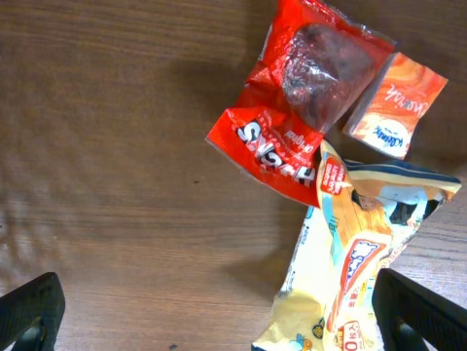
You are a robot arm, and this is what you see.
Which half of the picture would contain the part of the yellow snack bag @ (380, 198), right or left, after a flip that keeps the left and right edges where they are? right
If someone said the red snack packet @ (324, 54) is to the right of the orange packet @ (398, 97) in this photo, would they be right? no
